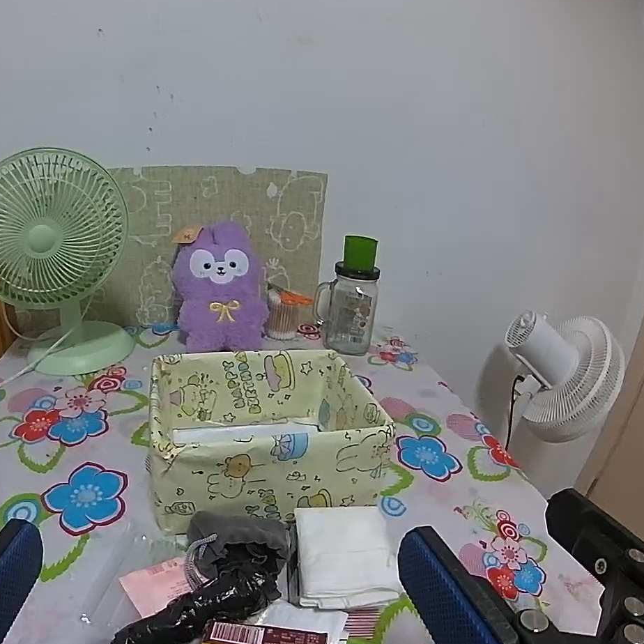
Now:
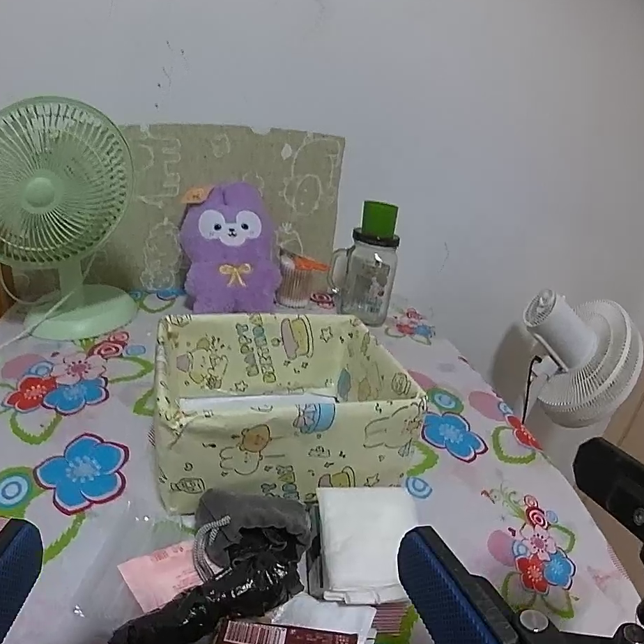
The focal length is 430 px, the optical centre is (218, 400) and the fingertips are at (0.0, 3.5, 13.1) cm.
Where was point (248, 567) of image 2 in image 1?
[232, 577]
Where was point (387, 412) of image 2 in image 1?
[356, 439]
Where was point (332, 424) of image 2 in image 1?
[305, 452]
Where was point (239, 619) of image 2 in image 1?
[224, 621]
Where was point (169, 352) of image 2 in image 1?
[163, 388]
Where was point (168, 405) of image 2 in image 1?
[161, 437]
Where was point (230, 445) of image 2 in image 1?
[216, 471]
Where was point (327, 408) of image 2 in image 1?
[300, 438]
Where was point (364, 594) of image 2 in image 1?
[335, 600]
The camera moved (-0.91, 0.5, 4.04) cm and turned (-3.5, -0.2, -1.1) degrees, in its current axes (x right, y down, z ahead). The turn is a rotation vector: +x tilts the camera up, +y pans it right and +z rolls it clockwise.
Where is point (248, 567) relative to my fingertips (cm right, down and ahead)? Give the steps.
Match in image 1: (232, 577)
Lens distortion: too large to triangulate
Depth by eye: about 23.5 cm
Right of the camera: about 1.8 cm
Down from the camera: about 9.7 cm
From the fingertips = (right, down, depth) - fingertips = (1.8, 9.7, 23.5) - (0.0, 3.5, 13.1) = (1.8, 6.2, 10.4) cm
Between the fingers? no
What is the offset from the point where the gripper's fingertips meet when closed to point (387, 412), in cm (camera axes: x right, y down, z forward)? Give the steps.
Match in image 1: (356, 439)
Lens distortion: too large to triangulate
Depth by eye: about 28.4 cm
Right of the camera: about 11.8 cm
Down from the camera: about 0.8 cm
From the fingertips = (right, down, depth) - fingertips = (11.8, 0.8, 28.4) - (0.0, 3.5, 13.1) = (11.8, -2.7, 15.3) cm
Between the fingers? no
